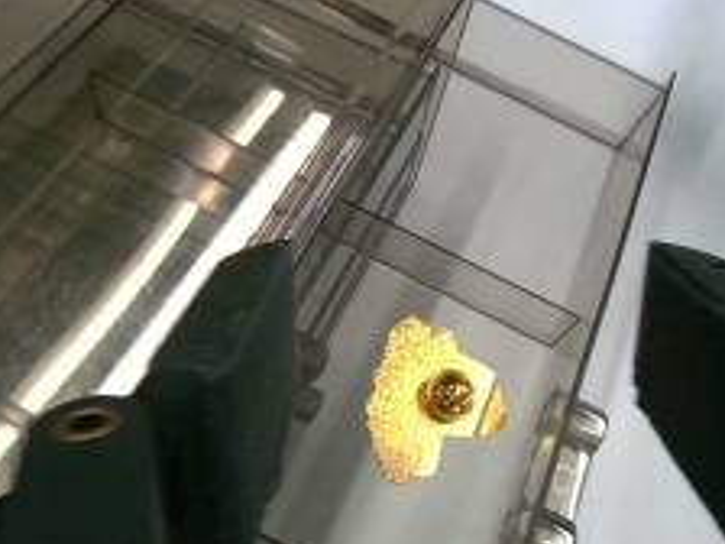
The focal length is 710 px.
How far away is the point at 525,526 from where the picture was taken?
0.428 feet

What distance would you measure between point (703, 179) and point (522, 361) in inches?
5.14

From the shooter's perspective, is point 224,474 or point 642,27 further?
point 642,27

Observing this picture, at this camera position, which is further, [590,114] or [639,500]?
[639,500]

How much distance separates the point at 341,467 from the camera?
226 mm

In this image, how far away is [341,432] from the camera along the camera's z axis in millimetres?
232

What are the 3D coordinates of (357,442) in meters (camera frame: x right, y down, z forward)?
(-0.001, 0.055, 0.231)

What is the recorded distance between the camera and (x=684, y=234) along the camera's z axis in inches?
11.32

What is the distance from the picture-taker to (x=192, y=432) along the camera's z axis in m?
0.070

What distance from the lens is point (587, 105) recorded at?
19.5 cm

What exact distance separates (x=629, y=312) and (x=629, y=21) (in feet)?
0.546

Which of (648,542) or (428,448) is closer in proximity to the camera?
(428,448)

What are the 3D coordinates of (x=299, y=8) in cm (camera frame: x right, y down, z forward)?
(-1.8, -7.7, 20.4)

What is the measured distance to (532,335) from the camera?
167mm

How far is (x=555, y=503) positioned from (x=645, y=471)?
4.70 inches

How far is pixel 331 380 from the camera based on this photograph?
241 millimetres

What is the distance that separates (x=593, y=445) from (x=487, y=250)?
135 millimetres
